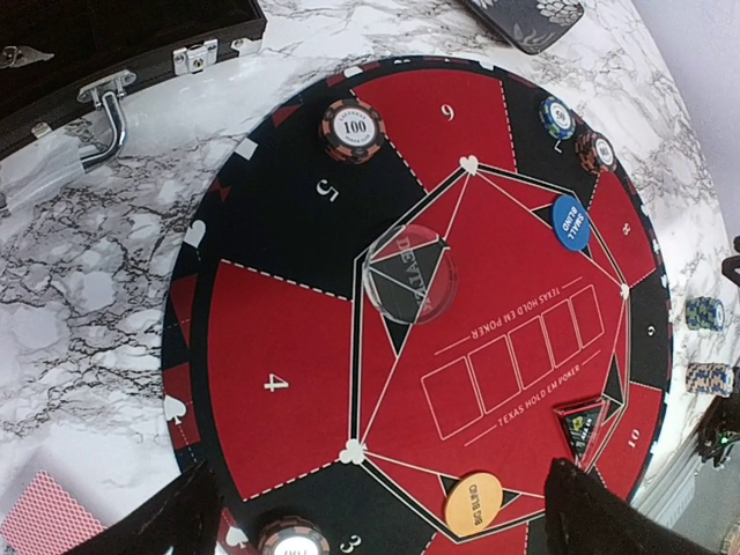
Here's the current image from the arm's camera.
- Looking at this wrist-camera photo, should the end effector go up or down to be pointed right at the black case seen at (96,39)?
= up
- Is the blue disc seen at (571,224) further left than the gripper is?
= No.
- The blue disc seen at (571,224) relative to the end effector axis, up/down, as seen from the wrist camera (meters)? Roughly is fine. Use signs: + is up.
= +0.01
- Which side of the fingers is the black case seen at (96,39) on, and how far over (meters)? Roughly is fine. Count left as positive.
= +0.17
- Determine the axial distance between the fingertips and the blue disc seen at (571,224). Answer in meters. Roughly is fine.
= 0.23
- Ignoring left-right and up-down, how far ahead of the fingers along the gripper's axis is the black case seen at (96,39) (meters)? Roughly is fine.
= 0.14
